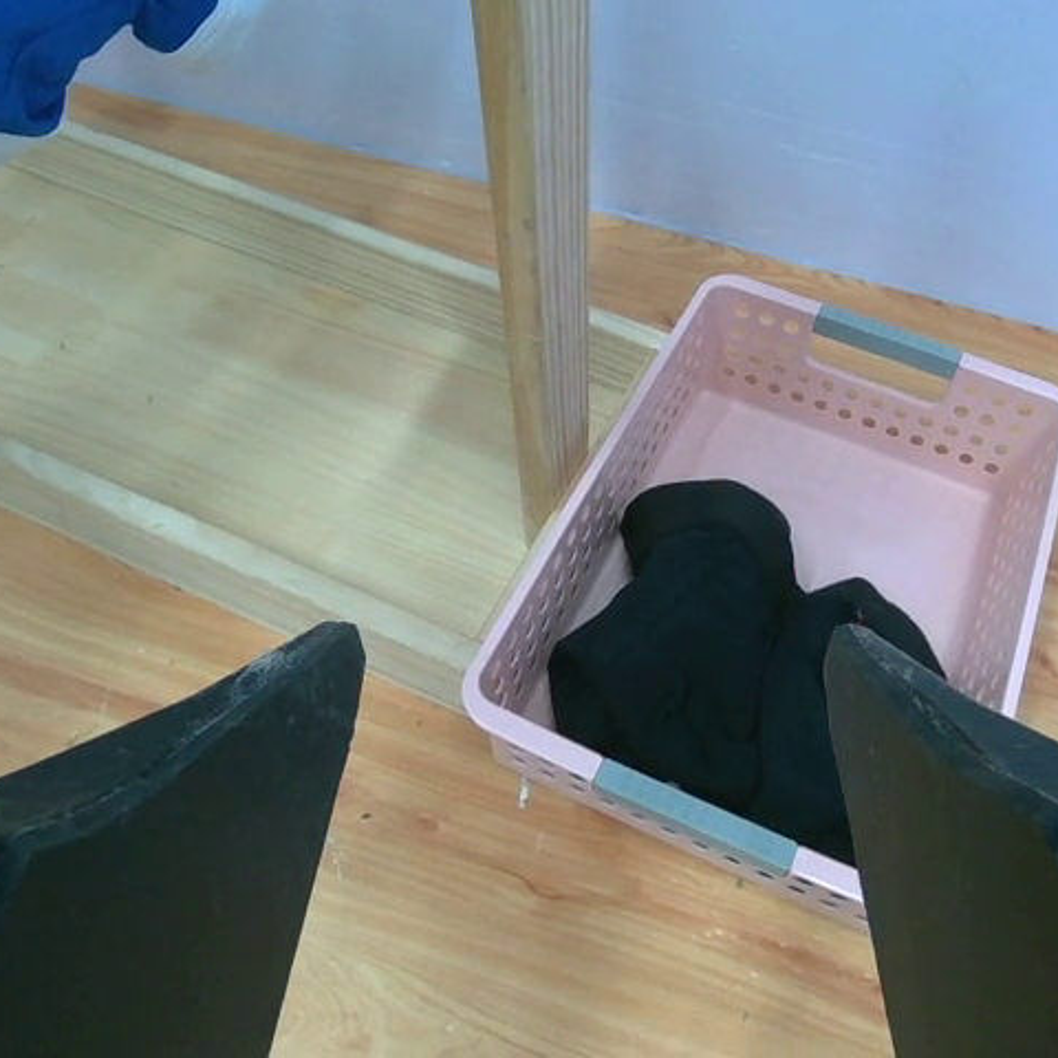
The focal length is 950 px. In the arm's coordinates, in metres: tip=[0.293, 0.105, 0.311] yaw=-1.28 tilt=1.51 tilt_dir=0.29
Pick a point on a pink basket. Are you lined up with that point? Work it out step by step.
Pink basket: at (915, 483)
Spot straight below the gripper: (567, 1006)
Error right in the image ≈ 0.190 m
Error up in the image ≈ 0.279 m
Image right, in the arm's axes = (cos(yaw), sin(yaw)) = (cos(-1.28), sin(-1.28)) = (0.287, -0.958)
Image up, in the arm's axes = (-sin(yaw), cos(yaw)) = (0.958, 0.287)
Move = error right × image right + error up × image up = 0.190 × (0.287, -0.958) + 0.279 × (0.958, 0.287) = (0.322, -0.102) m
Goal = tip + move = (0.293, 0.105) + (0.322, -0.102) = (0.615, 0.003) m
Length of the move = √(0.322² + (-0.102)²) = 0.338 m
Lined up (within 0.02 m)? 0.338 ≥ 0.02, so no
